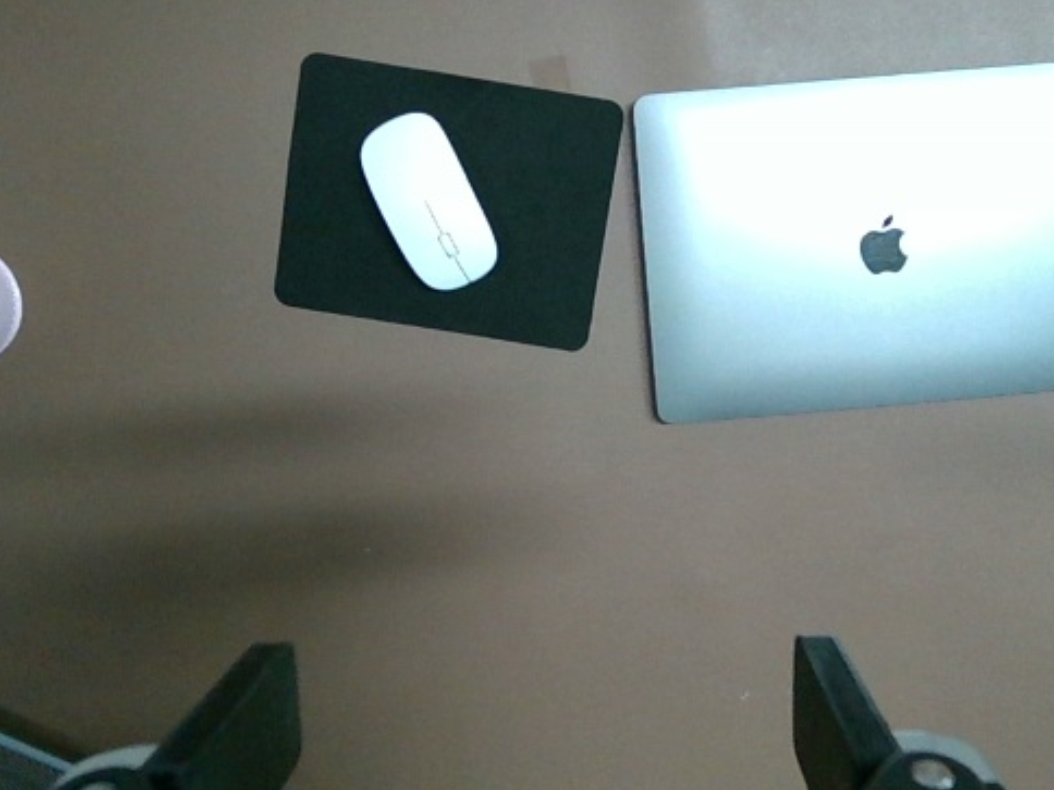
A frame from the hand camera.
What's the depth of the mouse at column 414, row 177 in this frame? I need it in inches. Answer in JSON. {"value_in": 20.4}
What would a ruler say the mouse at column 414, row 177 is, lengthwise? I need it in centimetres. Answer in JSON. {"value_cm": 11.2}
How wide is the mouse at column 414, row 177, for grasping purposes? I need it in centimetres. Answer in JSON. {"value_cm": 5.8}
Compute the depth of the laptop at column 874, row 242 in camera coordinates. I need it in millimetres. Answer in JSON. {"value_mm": 541}
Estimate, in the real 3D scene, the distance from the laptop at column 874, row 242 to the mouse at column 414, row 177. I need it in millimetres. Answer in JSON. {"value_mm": 293}
